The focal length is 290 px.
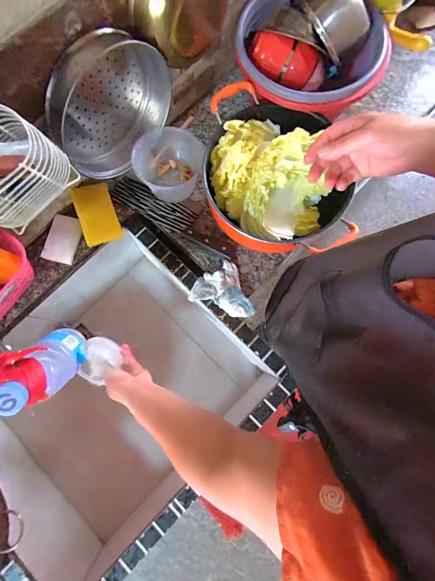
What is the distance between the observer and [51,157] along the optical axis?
0.44 metres

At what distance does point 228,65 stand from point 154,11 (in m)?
0.29

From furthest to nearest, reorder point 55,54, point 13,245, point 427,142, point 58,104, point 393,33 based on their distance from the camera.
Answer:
point 393,33
point 13,245
point 58,104
point 55,54
point 427,142

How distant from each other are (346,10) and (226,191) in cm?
40.5

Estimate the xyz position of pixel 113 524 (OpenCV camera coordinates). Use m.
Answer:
(-0.266, 0.598, 0.752)

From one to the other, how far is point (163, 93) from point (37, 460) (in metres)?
0.93

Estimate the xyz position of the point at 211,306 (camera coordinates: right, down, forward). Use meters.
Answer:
(-0.012, 0.035, 0.646)

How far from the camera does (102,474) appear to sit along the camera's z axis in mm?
827

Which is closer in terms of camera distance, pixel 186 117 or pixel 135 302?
pixel 186 117

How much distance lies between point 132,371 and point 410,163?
55.5 centimetres

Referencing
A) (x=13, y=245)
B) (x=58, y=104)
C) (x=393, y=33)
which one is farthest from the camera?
(x=393, y=33)

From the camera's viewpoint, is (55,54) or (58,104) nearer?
(55,54)

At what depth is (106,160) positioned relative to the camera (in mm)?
625

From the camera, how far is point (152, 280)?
831 millimetres

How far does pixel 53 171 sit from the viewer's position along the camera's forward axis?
446 millimetres

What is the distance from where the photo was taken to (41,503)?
718 millimetres

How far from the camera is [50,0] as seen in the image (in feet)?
1.26

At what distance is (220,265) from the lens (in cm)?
64.3

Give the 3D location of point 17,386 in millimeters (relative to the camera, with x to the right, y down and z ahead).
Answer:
(-211, 101, 310)

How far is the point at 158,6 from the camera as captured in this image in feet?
1.52

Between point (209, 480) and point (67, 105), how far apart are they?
1.922 ft

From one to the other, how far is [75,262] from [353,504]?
2.076 ft

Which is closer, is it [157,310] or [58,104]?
[58,104]
